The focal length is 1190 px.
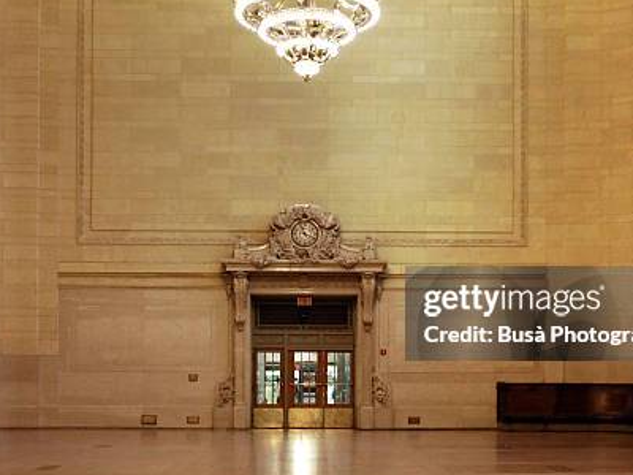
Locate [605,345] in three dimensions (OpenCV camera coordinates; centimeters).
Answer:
(550, 206, 2281)

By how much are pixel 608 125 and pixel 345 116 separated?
503 cm

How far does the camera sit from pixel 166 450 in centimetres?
1754

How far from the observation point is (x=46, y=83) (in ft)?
74.7

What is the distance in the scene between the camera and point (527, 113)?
23.1 m

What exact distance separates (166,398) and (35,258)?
361 cm

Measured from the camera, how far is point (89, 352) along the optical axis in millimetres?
22618

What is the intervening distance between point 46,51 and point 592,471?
1335 centimetres

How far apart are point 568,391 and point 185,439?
7.39m

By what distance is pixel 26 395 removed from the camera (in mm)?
22468

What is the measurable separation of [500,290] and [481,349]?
118cm

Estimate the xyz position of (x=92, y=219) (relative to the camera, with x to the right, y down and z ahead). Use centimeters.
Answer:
(-427, -35, 2280)

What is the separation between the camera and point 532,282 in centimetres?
2298

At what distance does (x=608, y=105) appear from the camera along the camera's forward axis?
2276 cm

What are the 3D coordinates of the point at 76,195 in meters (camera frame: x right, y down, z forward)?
(-4.56, -0.80, 22.74)

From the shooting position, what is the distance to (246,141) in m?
23.0

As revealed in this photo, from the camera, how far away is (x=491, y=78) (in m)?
23.2

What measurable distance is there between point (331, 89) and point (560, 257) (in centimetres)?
547
